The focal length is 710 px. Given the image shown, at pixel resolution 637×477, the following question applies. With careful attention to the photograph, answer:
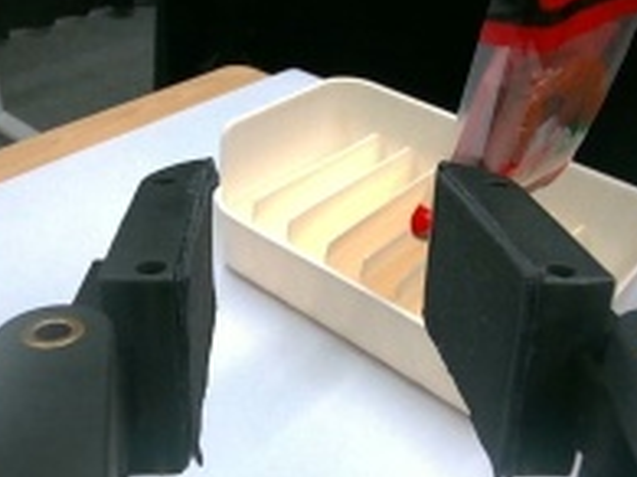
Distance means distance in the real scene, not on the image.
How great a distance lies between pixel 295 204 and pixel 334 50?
102.0 cm

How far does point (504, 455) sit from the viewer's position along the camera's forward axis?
91 mm

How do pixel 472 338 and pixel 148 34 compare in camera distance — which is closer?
pixel 472 338

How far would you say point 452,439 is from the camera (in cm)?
36.3

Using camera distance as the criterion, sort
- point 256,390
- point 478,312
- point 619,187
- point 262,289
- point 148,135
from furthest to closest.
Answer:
point 148,135 > point 262,289 > point 619,187 > point 256,390 > point 478,312

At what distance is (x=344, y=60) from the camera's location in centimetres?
139.0

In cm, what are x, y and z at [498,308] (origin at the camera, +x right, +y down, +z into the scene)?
(2.2, 0.9, 8.9)

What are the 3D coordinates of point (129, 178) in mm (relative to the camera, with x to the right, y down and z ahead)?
(-145, -46, 537)

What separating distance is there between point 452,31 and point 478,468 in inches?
38.52

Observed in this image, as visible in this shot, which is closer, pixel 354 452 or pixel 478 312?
pixel 478 312

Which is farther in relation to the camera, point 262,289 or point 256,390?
point 262,289

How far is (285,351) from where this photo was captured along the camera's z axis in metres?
0.40

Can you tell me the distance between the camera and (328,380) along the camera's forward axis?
0.39 metres

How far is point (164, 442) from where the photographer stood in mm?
85

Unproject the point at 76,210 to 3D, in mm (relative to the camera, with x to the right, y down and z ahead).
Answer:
(-171, -20, 493)

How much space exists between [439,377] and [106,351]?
313mm

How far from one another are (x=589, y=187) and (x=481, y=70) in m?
0.20

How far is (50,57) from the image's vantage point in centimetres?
237.0

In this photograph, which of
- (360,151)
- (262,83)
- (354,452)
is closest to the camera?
(354,452)

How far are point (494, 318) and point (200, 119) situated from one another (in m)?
0.57

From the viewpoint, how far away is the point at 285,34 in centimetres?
148.8

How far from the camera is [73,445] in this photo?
58 millimetres

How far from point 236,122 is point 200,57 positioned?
4.281 ft
